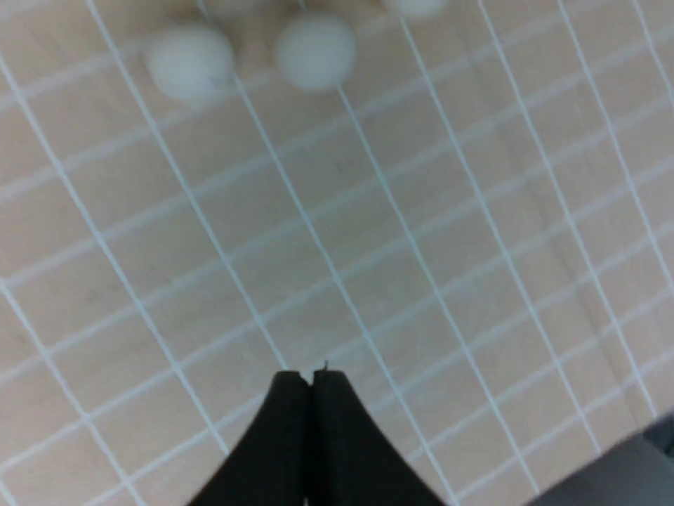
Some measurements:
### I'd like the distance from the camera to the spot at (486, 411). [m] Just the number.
0.376

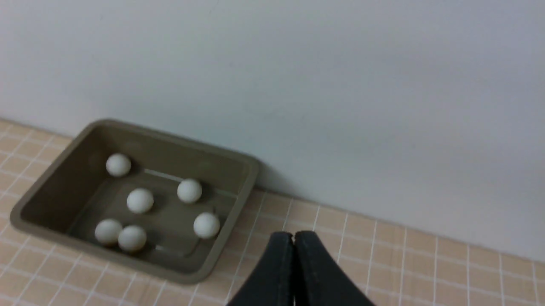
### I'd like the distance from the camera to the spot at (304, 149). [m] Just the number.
0.550

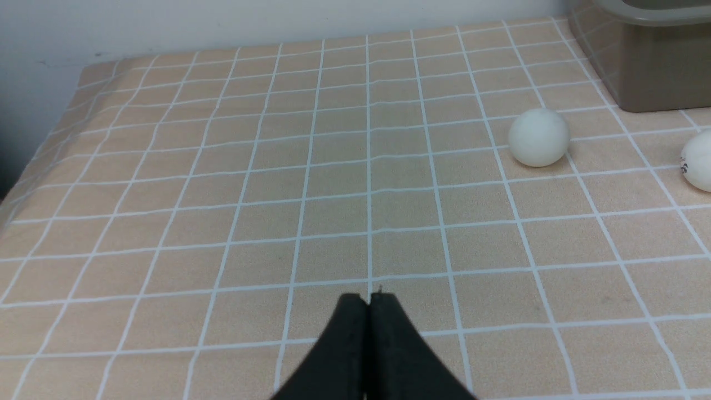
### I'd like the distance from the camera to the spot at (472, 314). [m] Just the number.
0.271

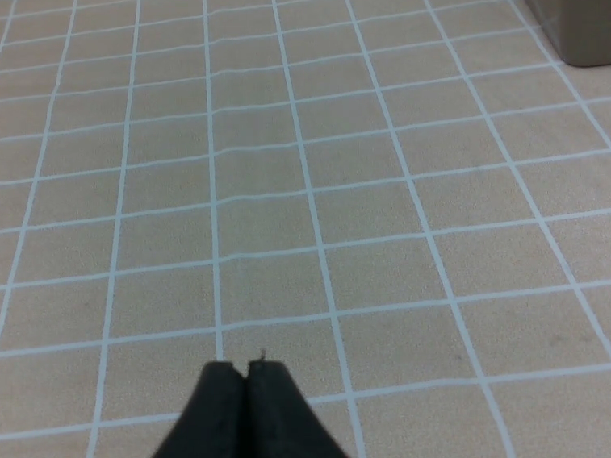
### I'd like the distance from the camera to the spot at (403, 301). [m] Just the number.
0.299

